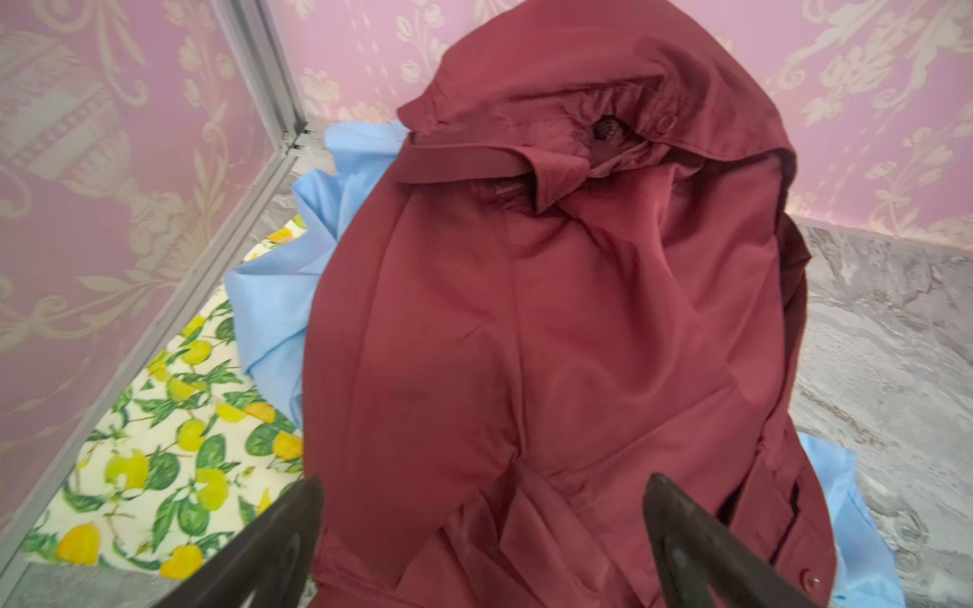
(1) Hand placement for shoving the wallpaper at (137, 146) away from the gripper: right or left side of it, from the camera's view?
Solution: right
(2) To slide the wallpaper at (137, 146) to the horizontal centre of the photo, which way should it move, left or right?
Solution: right
